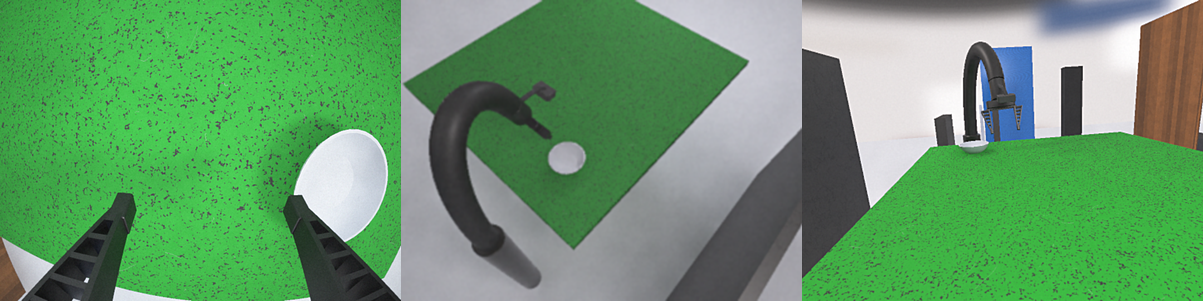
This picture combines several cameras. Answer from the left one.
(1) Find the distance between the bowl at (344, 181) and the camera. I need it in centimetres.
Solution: I'd say 17.4 centimetres.
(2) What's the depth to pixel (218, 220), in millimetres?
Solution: 192 millimetres from the camera.
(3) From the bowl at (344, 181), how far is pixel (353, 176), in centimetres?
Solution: approx 1.2 centimetres
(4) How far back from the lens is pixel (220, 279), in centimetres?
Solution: Its depth is about 20.5 centimetres.
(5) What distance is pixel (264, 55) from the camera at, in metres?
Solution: Looks like 0.164 metres.
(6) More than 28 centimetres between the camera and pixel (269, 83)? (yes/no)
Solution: no
